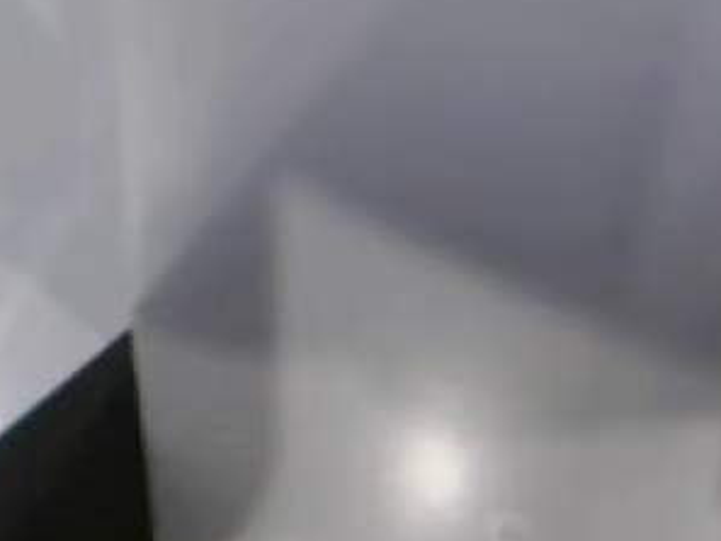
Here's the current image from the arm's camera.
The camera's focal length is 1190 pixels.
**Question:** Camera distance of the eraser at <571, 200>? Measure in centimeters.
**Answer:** 8.4cm

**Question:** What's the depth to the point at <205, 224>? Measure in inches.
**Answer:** 3.6in

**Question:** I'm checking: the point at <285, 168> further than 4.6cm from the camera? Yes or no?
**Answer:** Yes

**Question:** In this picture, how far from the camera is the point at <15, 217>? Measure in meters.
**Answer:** 0.139m

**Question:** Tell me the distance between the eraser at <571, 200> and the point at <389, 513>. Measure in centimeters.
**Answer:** 3.2cm

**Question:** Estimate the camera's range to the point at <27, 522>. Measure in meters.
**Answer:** 0.087m

